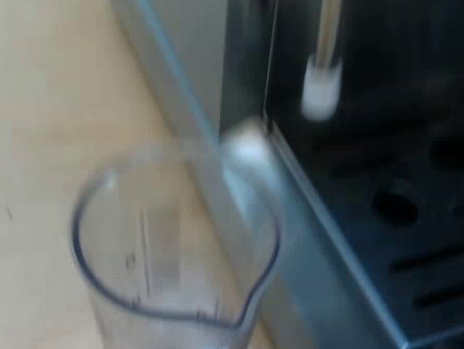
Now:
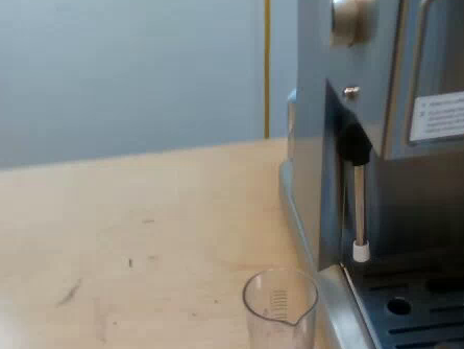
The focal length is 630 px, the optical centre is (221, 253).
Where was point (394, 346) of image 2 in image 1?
[410, 301]
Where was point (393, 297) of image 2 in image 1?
[379, 187]
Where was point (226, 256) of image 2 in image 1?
[22, 120]
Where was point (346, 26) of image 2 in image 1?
out of view
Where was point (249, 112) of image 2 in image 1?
out of view
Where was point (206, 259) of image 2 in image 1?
out of view
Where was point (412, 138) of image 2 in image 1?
out of view
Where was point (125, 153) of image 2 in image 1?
out of view
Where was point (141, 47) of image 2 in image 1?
out of view
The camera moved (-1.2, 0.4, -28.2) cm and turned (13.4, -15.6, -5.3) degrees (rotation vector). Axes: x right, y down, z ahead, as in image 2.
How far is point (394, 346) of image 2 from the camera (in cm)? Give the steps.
In image 1: (410, 301)
Lens distortion: small
Without the rotation = (410, 301) rotated by (-13.4, 15.6, 5.3) degrees = (623, 503)
Parallax in x = 623 - 394 = 229 px
Pixels from centre = 623 - 221 = 402 px
Depth = (focal length * move right - pixels from centre * move ahead) / parallax = (630 * (-1.2) - 402 * (-28.2)) / 229 = (-756 - (-11336.4)) / 229 = 10580.4 / 229 = 46.2 cm
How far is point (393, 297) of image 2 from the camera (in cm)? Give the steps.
In image 1: (379, 187)
Lens distortion: small
Without the rotation = (379, 187) rotated by (-13.4, 15.6, 5.3) degrees = (581, 362)
Parallax in x = 581 - 393 = 188 px
Pixels from centre = 581 - 221 = 360 px
Depth = (focal length * move right - pixels from centre * move ahead) / parallax = (630 * (-1.2) - 360 * (-28.2)) / 188 = (-756 - (-10152)) / 188 = 9396 / 188 = 50.0 cm
